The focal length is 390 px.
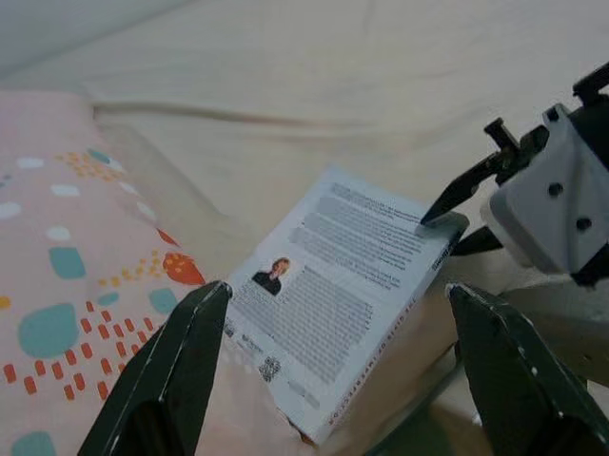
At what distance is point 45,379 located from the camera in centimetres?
18.3

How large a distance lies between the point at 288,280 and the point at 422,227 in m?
0.12

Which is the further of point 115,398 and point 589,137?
point 589,137

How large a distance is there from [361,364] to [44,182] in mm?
276

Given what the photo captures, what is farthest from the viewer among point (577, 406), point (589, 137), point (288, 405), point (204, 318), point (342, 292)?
point (342, 292)

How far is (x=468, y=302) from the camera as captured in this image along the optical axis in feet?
0.33

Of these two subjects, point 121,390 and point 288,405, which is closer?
point 121,390

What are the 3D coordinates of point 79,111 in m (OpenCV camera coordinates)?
(-0.309, -0.157, 0.523)

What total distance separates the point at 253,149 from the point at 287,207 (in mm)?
111

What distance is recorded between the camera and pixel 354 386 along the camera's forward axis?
0.916 ft

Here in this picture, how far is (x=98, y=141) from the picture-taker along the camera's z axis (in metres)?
0.44

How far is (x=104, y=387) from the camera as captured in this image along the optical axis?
0.19 m

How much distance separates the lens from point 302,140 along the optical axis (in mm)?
458

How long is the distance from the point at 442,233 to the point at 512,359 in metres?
0.26

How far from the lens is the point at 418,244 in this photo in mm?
326

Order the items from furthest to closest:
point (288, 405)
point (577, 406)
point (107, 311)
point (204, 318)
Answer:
point (288, 405), point (107, 311), point (204, 318), point (577, 406)

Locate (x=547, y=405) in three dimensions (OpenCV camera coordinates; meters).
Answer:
(0.042, 0.031, 0.067)

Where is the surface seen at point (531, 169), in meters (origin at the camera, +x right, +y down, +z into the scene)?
(0.100, -0.026, 0.173)

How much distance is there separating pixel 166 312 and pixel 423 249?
0.670ft

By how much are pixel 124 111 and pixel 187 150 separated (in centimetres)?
17.2

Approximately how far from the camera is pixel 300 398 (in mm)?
273

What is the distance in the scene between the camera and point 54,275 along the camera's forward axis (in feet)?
0.73

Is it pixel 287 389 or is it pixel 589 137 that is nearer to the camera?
pixel 589 137
